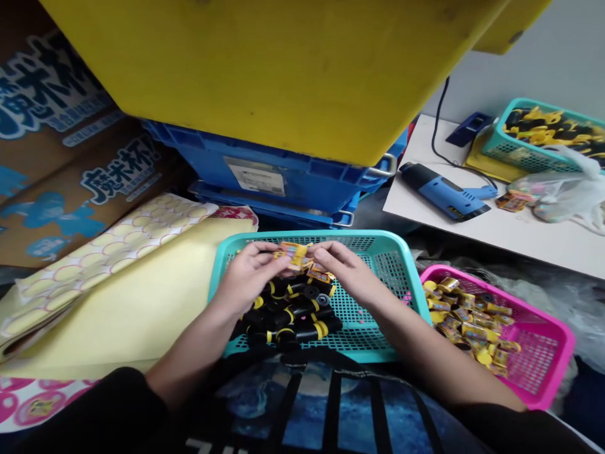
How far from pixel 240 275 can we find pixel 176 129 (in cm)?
29.1

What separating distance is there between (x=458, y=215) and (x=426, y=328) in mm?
406

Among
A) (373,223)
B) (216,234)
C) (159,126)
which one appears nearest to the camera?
(159,126)

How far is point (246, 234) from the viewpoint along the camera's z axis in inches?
15.38

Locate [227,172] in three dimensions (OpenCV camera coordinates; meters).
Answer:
(-0.155, -0.150, 0.403)

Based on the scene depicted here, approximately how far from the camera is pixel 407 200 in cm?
53.8

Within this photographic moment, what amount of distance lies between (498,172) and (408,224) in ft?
1.03

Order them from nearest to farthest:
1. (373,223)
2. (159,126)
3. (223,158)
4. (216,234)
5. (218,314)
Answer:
(218,314) → (159,126) → (223,158) → (216,234) → (373,223)

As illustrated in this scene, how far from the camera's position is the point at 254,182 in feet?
1.37

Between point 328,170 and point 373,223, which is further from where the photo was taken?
point 373,223

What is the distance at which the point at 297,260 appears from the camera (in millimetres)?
259

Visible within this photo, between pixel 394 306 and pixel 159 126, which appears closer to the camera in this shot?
pixel 394 306

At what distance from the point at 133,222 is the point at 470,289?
92.6 centimetres

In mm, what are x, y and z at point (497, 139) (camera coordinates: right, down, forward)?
(533, -319, 571)

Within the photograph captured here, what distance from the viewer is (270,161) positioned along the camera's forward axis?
318 millimetres

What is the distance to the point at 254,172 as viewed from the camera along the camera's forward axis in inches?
14.89

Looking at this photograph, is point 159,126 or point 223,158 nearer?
point 159,126

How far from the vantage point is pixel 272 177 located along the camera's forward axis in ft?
1.25

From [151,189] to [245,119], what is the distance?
1.484ft

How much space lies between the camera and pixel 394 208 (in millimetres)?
529

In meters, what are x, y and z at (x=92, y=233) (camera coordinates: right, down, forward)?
(-0.476, 0.019, 0.426)

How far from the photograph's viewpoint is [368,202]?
31.89 inches

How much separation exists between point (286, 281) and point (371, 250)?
206 millimetres
